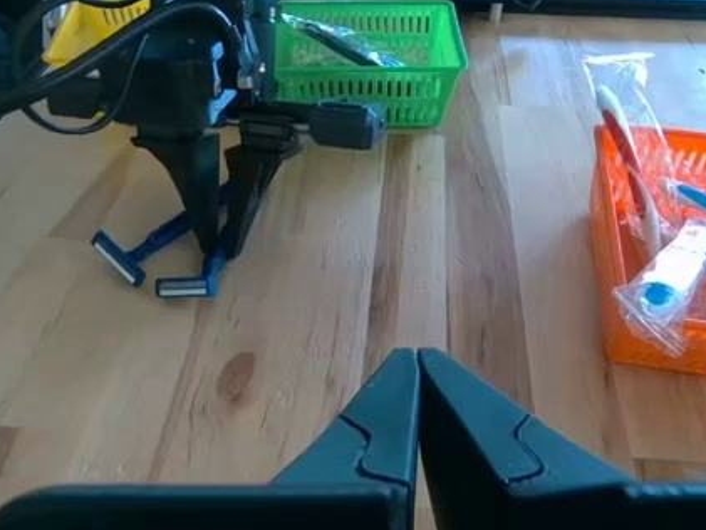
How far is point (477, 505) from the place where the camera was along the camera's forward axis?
65 mm

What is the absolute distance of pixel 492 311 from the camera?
1.016 feet

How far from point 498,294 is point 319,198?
0.139 m

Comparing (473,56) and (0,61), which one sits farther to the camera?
(0,61)

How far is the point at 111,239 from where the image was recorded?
33.0 centimetres

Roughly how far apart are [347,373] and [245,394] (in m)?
0.054

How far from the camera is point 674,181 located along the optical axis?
1.042 feet

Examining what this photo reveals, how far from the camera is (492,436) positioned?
0.067 metres

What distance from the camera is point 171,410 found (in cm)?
27.4

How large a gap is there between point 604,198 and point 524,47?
0.268 meters

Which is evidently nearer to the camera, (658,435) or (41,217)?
(658,435)

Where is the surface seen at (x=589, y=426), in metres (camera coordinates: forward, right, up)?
(0.261, 0.117, -0.080)

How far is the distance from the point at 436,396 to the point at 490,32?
534 millimetres

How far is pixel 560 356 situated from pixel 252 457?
0.168 metres

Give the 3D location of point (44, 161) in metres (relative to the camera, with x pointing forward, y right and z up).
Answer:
(0.412, -0.231, 0.077)

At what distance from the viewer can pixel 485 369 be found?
284 mm

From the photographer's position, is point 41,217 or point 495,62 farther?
point 495,62

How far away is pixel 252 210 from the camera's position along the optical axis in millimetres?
328

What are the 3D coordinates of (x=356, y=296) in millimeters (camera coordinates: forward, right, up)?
(320, 2, -18)

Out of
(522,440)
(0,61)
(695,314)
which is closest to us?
(522,440)

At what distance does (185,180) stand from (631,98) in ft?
0.867

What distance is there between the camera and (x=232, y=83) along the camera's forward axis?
27.6cm

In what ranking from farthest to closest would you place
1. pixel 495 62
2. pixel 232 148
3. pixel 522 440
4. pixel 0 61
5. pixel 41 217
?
1. pixel 0 61
2. pixel 495 62
3. pixel 41 217
4. pixel 232 148
5. pixel 522 440
